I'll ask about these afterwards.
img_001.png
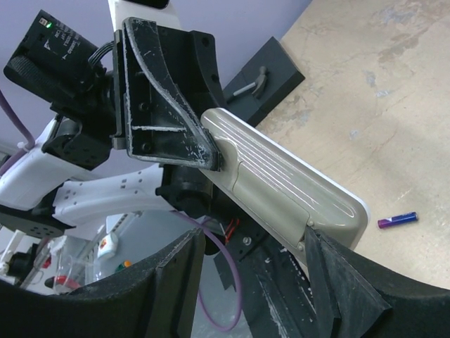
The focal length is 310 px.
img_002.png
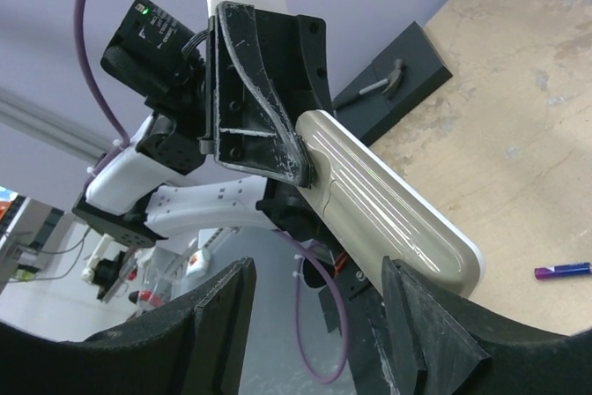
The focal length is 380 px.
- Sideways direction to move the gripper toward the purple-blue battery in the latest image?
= right
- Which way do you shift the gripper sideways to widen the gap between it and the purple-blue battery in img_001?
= left
